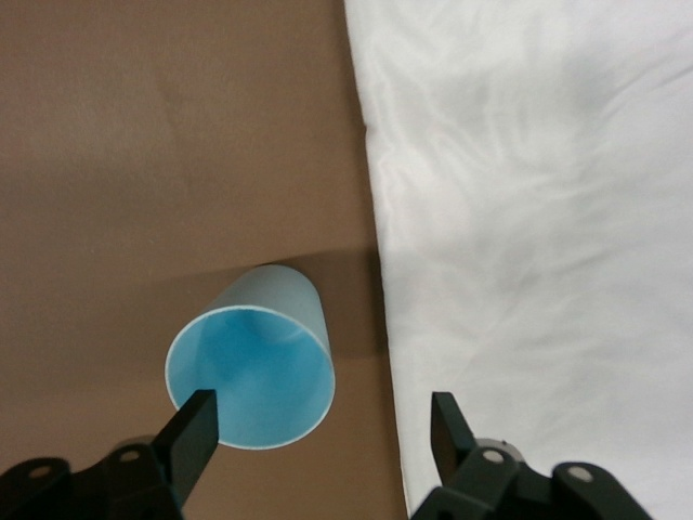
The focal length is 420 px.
> Would packing the blue cup away shrink the tally of items right of the gripper in the camera's view?
no
> If the blue cup switched sides relative to the gripper, would it end up on the camera's left?
no
> Suppose the planner mirrors the frame horizontally. Which side, left or right, holds the cloth at pixel column 530, row 216?
left
